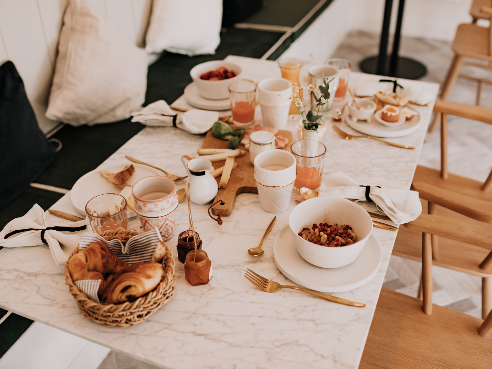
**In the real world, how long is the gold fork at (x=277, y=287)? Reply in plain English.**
Maybe 8.2 inches.

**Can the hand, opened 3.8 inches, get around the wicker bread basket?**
no

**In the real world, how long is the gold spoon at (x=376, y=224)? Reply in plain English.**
I'd guess 8.2 inches.

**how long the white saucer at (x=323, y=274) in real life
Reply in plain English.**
I make the white saucer at (x=323, y=274) about 6.9 inches.

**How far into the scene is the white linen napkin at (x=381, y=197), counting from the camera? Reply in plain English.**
Estimated at 41.8 inches.

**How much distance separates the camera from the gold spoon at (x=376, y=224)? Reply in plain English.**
Close to 41.7 inches.

